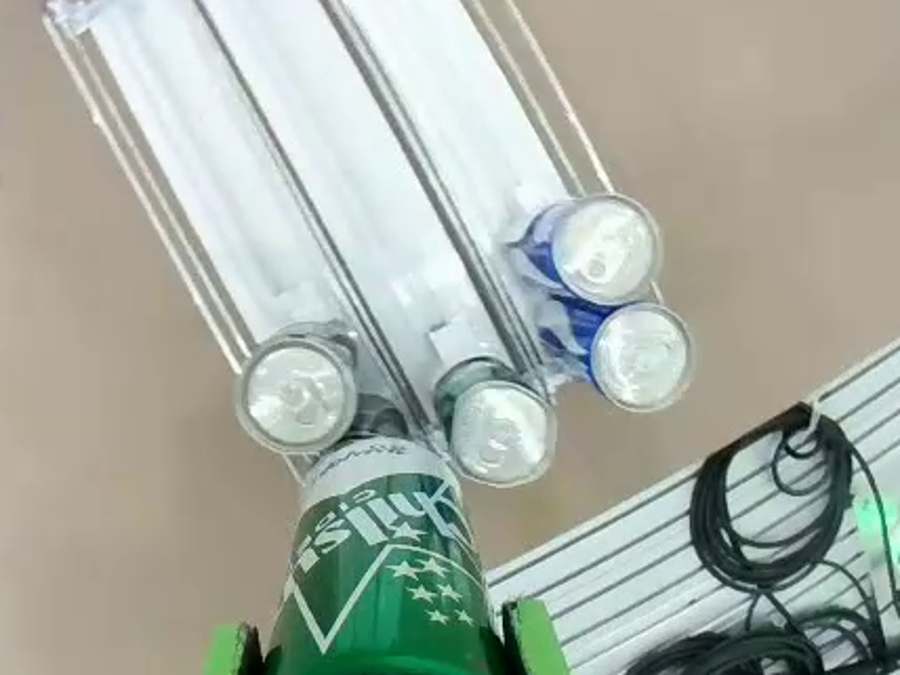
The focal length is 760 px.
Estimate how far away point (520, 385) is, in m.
0.350
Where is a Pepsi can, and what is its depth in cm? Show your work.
Position in the image: (587, 249)
Opposite edges: (578, 298), (601, 193)
Size in the image = √((601 - 578)² + (298 - 193)²) = 107 px
Physical size ≈ 5.0 cm
Distance from the camera = focal length × physical size / size in the image = 760 × 5.0 / 107 = 35.5 cm
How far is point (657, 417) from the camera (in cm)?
50.0
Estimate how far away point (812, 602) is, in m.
0.689
